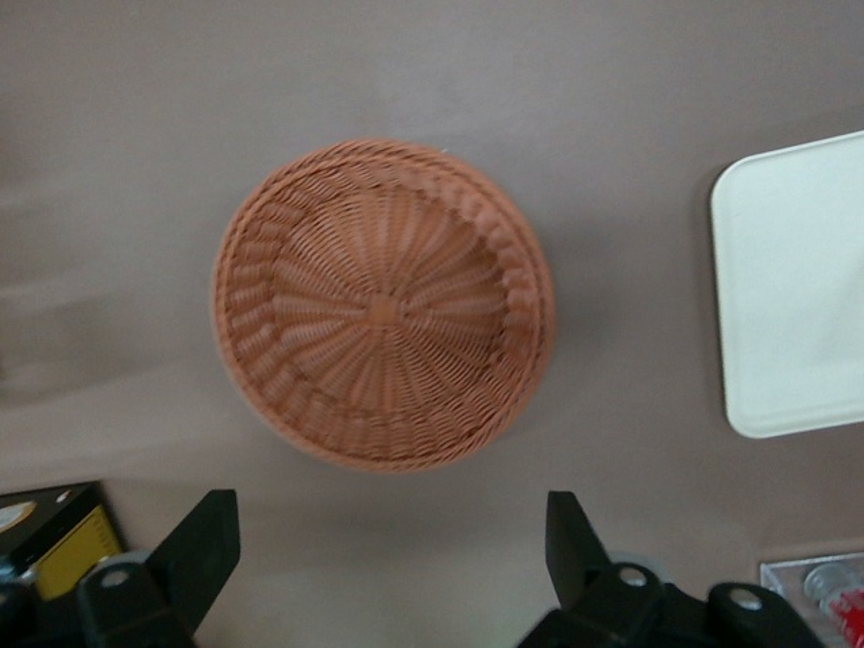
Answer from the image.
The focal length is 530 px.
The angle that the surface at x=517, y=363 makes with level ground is 63 degrees.
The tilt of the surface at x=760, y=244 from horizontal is 1 degree.
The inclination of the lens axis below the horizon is 73 degrees.
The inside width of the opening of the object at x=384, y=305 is 27.3 cm.
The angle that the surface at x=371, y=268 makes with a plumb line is 88 degrees.
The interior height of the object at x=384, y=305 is 4.9 cm.
